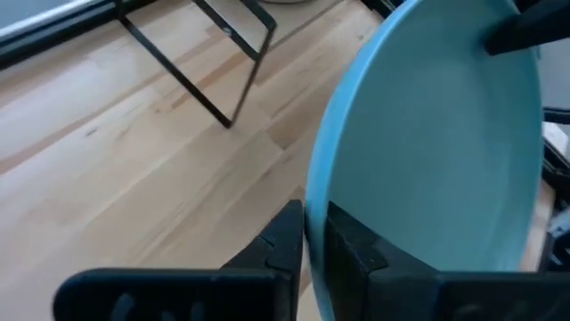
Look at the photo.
[request] The light blue plate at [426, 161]: lateral and vertical shift needed to align the TCP in millimetres? Tell me briefly.
[reply] 63 mm to the right and 4 mm up, roughly.
[request] Along the approach direction, how far must the gripper still advance to reach the light blue plate in millimetres? Tell me briefly.
[reply] Looks like 47 mm.
